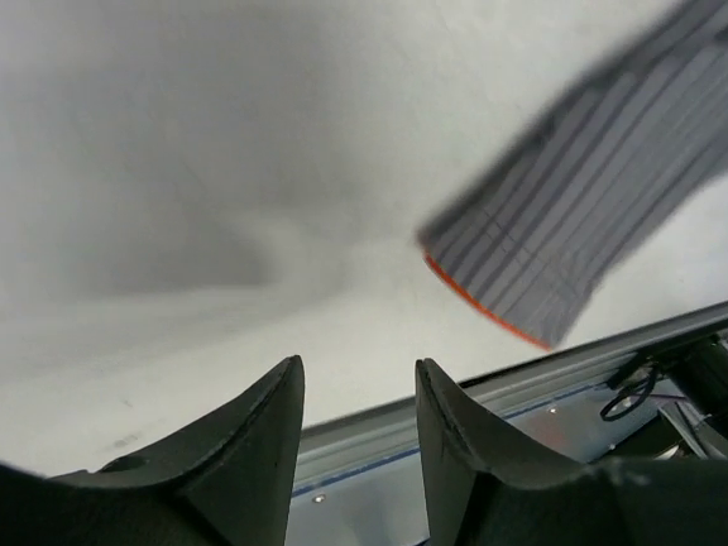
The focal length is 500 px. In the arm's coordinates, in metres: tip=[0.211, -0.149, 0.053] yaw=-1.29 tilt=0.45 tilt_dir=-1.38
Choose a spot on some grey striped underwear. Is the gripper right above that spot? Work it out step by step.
Grey striped underwear: pixel (688, 104)
Spot straight below the gripper: (314, 276)
Gap right in the picture: about 0.153 m
Gap up in the picture: about 0.027 m
Picture right, in the arm's axes = (cos(yaw), sin(yaw)) = (cos(-1.29), sin(-1.29)) = (0.277, -0.961)
Picture up, in the arm's axes = (-sin(yaw), cos(yaw)) = (0.961, 0.277)
Move = gap right * picture right + gap up * picture up = 0.153 * (0.277, -0.961) + 0.027 * (0.961, 0.277) = (0.068, -0.140) m
New position = tip + move = (0.211, -0.149) + (0.068, -0.140) = (0.279, -0.289) m
Distance to move = sqrt(0.068^2 + (-0.140)^2) = 0.156 m
Lined up (within 0.02 m)? 0.156 >= 0.02, so no
